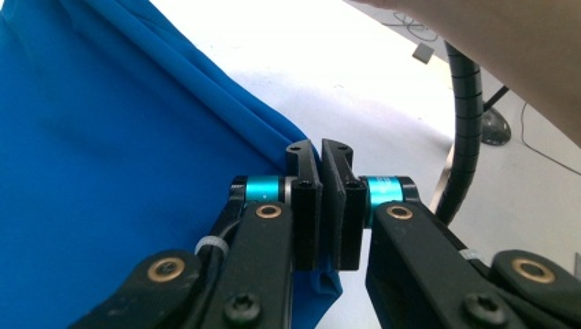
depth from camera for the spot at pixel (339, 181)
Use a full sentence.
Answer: From the look of it, the spot at pixel (339, 181) is 0.088 m from the camera.
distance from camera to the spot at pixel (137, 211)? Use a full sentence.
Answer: The spot at pixel (137, 211) has a depth from the camera of 0.124 m.
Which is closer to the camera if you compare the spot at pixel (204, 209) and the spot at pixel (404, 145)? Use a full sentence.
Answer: Comparing how far the spot at pixel (204, 209) and the spot at pixel (404, 145) are from the camera, the nearer is the spot at pixel (204, 209).
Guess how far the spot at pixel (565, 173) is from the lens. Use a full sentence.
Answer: The picture puts the spot at pixel (565, 173) at a depth of 1.425 m.
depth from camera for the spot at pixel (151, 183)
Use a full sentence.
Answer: The picture puts the spot at pixel (151, 183) at a depth of 0.136 m.
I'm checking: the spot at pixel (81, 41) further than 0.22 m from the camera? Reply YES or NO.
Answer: NO
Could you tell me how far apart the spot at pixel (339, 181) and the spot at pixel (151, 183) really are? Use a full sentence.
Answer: The segment joining the spot at pixel (339, 181) and the spot at pixel (151, 183) has a length of 0.092 m.
